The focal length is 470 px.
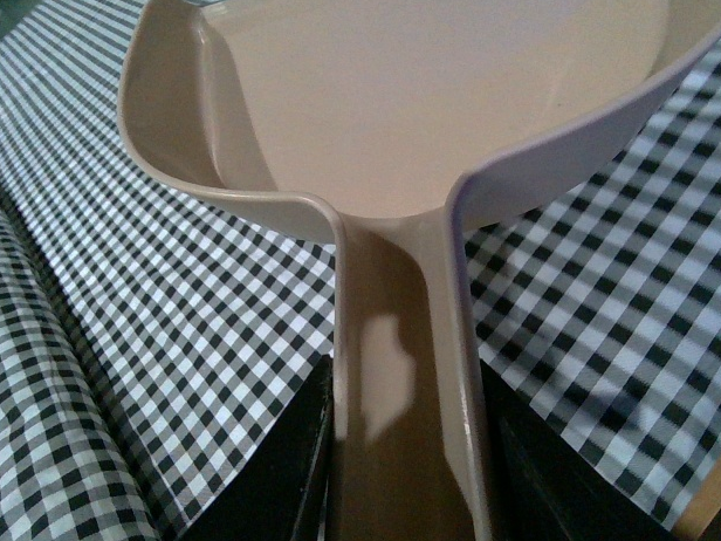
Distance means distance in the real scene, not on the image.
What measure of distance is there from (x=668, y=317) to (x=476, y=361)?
21.2 centimetres

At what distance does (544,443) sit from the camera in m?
0.073

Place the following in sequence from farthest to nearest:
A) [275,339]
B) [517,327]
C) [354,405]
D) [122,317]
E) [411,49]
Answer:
[122,317], [275,339], [517,327], [411,49], [354,405]

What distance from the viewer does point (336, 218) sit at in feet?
0.338

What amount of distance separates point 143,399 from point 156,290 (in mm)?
100

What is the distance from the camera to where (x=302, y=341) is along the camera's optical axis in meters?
0.328

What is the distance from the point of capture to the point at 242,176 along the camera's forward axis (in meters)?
0.213

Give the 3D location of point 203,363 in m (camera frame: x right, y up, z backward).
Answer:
(-0.121, -0.071, -0.356)

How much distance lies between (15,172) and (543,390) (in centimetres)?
75.4

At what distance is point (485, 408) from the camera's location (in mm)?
81

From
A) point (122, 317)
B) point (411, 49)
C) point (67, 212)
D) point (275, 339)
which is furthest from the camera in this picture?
point (67, 212)

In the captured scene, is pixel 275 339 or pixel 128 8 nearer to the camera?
pixel 275 339

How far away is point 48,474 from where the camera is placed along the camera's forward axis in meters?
0.286

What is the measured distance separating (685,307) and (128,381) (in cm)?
39.2

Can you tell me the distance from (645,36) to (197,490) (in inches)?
13.40

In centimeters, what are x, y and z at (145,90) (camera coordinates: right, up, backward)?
(-9.5, 8.0, -20.6)

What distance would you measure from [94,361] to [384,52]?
0.364 meters

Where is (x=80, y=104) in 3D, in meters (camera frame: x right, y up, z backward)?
(-0.412, 0.243, -0.680)

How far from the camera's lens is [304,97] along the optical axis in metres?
0.220

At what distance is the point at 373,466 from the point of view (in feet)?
0.285

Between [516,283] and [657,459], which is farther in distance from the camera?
[516,283]

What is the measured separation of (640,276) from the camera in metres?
0.259
